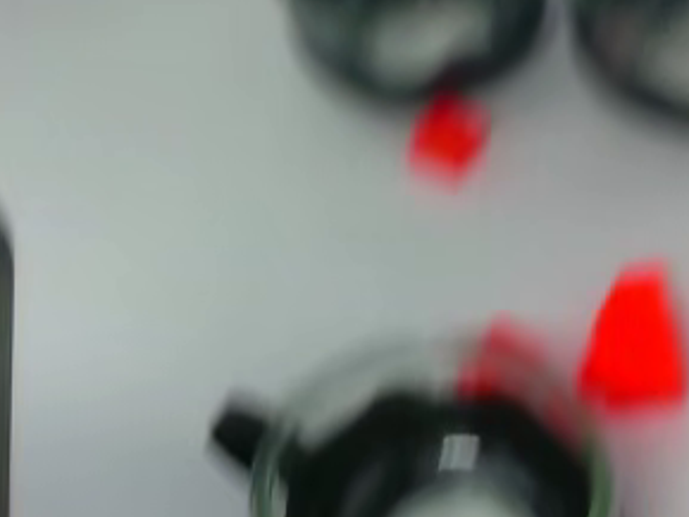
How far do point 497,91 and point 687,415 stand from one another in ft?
0.398

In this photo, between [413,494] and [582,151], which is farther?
[582,151]

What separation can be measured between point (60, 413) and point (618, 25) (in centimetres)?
18.3

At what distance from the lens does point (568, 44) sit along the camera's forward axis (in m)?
0.441

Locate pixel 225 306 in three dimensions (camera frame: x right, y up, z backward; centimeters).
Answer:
(-3.4, -1.4, -40.7)

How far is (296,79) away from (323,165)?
38mm

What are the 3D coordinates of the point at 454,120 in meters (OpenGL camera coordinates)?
(0.032, 0.040, -0.424)

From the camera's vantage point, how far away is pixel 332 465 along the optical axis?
0.341m

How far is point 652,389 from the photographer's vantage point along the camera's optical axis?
0.357 metres

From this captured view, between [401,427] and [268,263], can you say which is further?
[268,263]

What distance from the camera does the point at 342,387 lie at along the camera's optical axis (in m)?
0.345

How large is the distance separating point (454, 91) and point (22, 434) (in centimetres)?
15.8

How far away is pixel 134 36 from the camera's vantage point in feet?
1.592

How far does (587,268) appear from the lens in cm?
39.1

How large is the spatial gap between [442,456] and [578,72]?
13.9 cm

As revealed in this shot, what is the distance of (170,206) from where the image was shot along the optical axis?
43.5 centimetres

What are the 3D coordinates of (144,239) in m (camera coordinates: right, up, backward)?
(-0.060, 0.006, -0.429)

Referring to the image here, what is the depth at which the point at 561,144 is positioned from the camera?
0.418 m

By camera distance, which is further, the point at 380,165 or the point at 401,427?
the point at 380,165

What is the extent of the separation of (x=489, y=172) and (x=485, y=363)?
0.088 metres

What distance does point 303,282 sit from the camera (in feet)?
1.335
